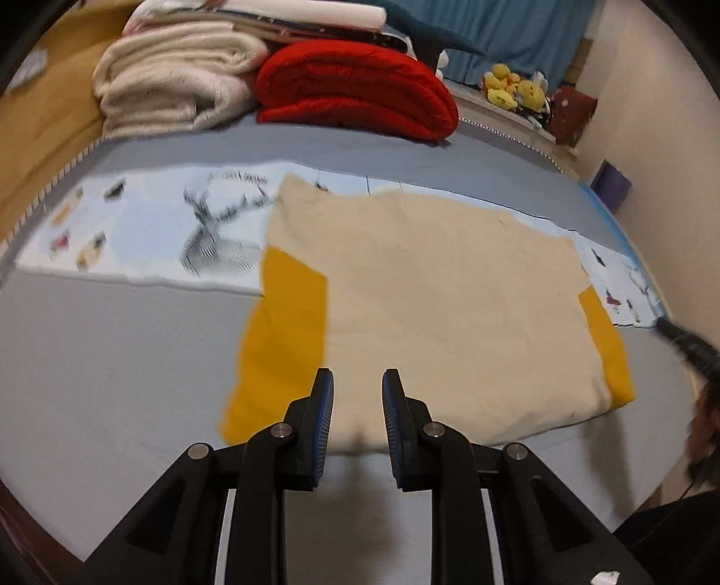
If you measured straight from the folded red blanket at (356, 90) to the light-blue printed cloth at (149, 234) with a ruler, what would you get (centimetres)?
58.6 centimetres
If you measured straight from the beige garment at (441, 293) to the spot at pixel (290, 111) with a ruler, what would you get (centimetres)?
61.6 centimetres
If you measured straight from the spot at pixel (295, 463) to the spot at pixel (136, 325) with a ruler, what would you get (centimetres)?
33.1 centimetres
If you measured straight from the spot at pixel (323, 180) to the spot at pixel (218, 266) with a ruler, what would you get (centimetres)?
27.1 centimetres
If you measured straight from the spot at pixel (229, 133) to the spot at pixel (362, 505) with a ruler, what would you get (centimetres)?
82.2 centimetres
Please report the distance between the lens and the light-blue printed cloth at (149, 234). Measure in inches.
13.9 inches
